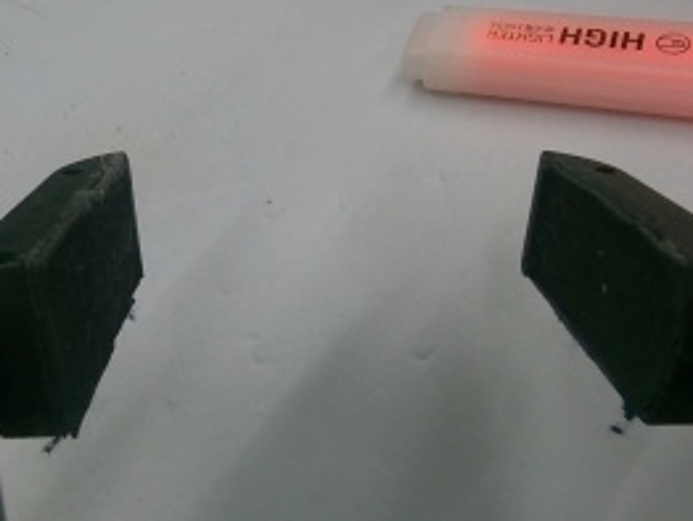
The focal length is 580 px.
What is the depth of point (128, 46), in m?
0.216
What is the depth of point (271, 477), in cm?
11.6
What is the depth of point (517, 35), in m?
0.147
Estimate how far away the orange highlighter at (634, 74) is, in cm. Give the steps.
Actual size ≈ 2.3 cm
Endpoints: (633, 112), (636, 20)
Size in pixels = √((636 - 633)² + (112 - 20)²) = 92 px
Distance = focal length × actual size / size in pixels = 580 × 2.3 / 92 = 14.5 cm
